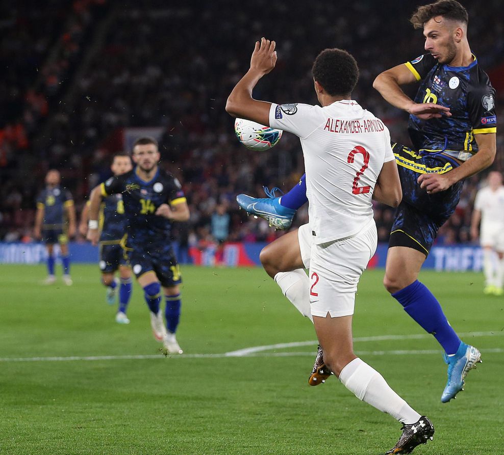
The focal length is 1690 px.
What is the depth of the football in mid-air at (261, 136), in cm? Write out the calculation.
Edge pixels: (234, 126), (279, 140)
True size ≈ 30.1 cm
Apparent size = √((279 − 234)² + (140 − 126)²) = 47 px
Distance = focal length × true size / apparent size = 1690 × 30.1 / 47 = 1082.3 cm
